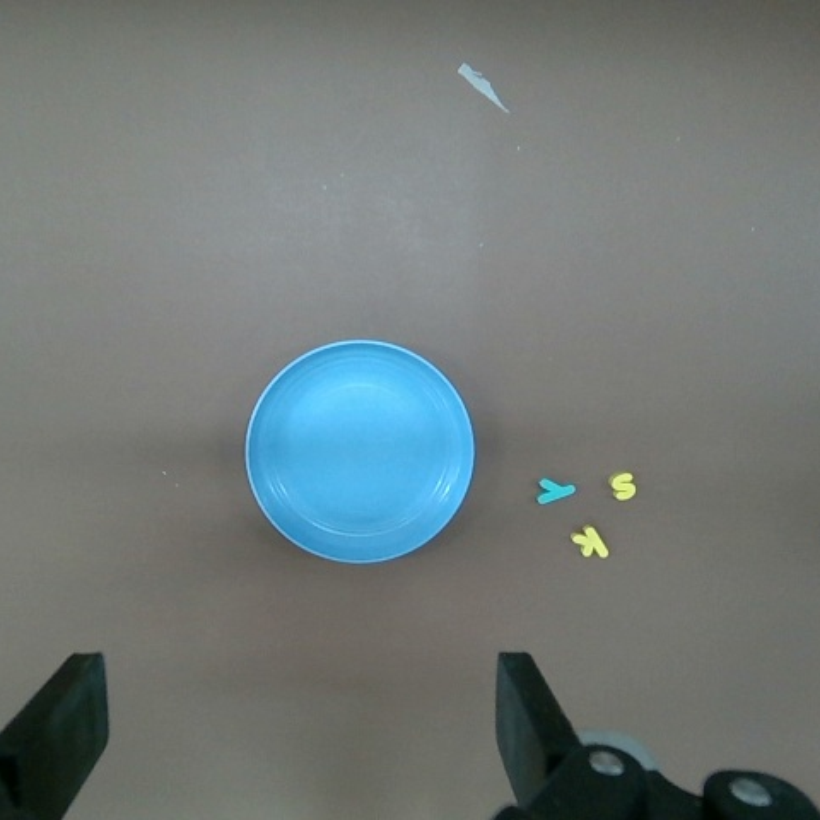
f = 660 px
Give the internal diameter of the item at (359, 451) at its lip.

0.186 m.

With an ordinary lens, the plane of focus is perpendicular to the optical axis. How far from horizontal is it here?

10 deg.

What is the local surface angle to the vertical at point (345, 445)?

89 deg.

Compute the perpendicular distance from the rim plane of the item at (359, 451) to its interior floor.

0.020 m.

